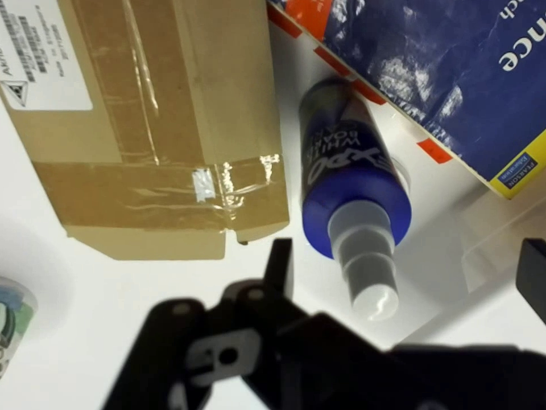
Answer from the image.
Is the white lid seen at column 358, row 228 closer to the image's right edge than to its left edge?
yes

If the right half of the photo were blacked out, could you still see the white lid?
no

